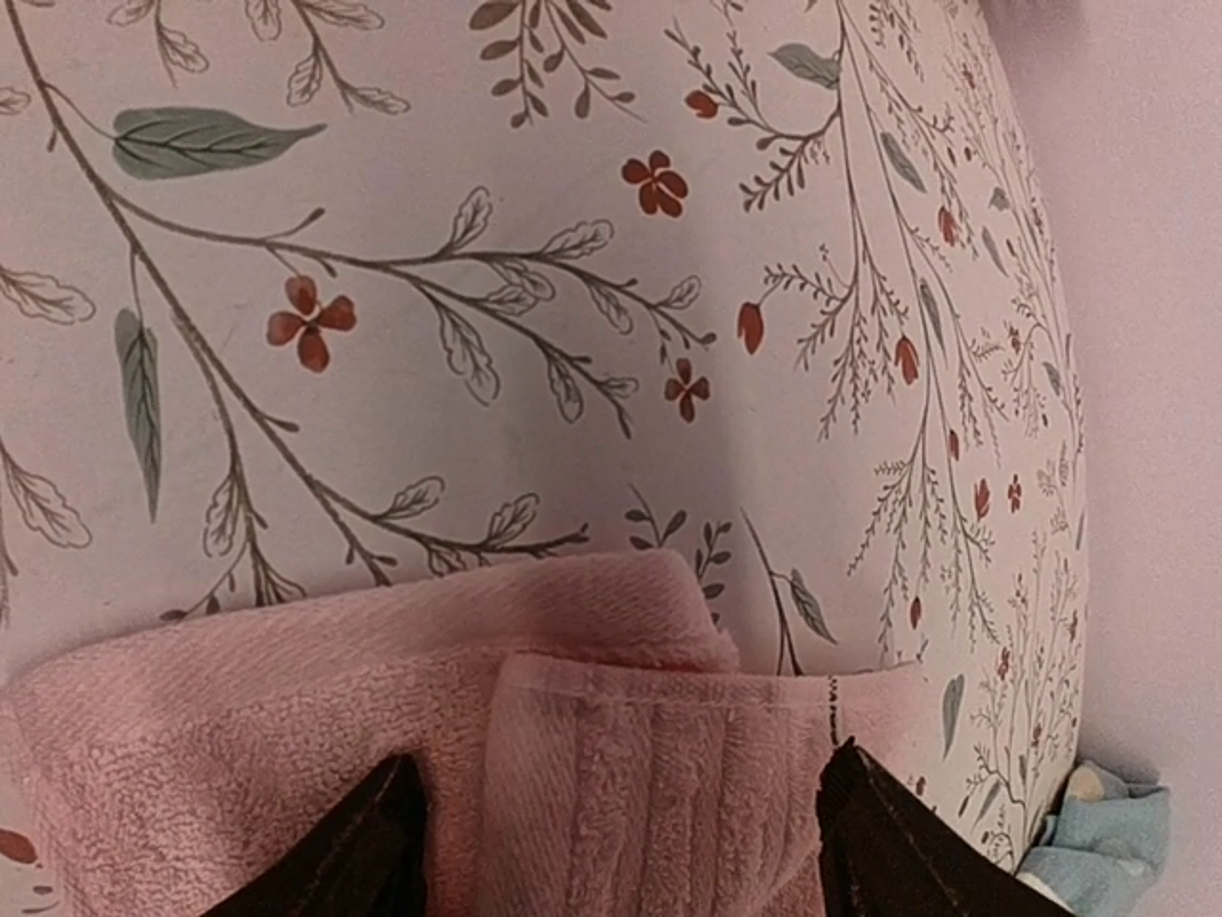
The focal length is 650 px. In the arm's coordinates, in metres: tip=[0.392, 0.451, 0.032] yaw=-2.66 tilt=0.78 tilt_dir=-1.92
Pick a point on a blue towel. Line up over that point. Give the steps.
Blue towel: pixel (1096, 841)
Going straight down, the gripper lands at: (622, 787)
Error right in the image ≈ 0.337 m
Error up in the image ≈ -0.174 m
Image right, in the arm's axes = (cos(yaw), sin(yaw)) = (cos(-2.66), sin(-2.66)) = (-0.886, -0.463)
Image up, in the arm's axes = (-sin(yaw), cos(yaw)) = (0.463, -0.886)
Move = error right * image right + error up * image up = 0.337 * (-0.886, -0.463) + (-0.174) * (0.463, -0.886) = (-0.379, -0.002) m
Target = tip + move = (0.392, 0.451) + (-0.379, -0.002) = (0.013, 0.449) m
Distance to move = sqrt((-0.379)^2 + (-0.002)^2) = 0.379 m
Lined up to begin with (within 0.02 m)? 0.379 >= 0.02, so no
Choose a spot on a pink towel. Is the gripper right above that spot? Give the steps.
Pink towel: pixel (573, 746)
Going straight down, the gripper lands at: (622, 787)
Error right in the image ≈ -0.006 m
Error up in the image ≈ 0.008 m
Image right, in the arm's axes = (cos(yaw), sin(yaw)) = (cos(-2.66), sin(-2.66)) = (-0.886, -0.463)
Image up, in the arm's axes = (-sin(yaw), cos(yaw)) = (0.463, -0.886)
Move = error right * image right + error up * image up = -0.006 * (-0.886, -0.463) + 0.008 * (0.463, -0.886) = (0.009, -0.004) m
Target = tip + move = (0.392, 0.451) + (0.009, -0.004) = (0.401, 0.447) m
Distance to move = sqrt(0.009^2 + (-0.004)^2) = 0.010 m
Lined up (within 0.02 m)? 0.010 < 0.02, so yes
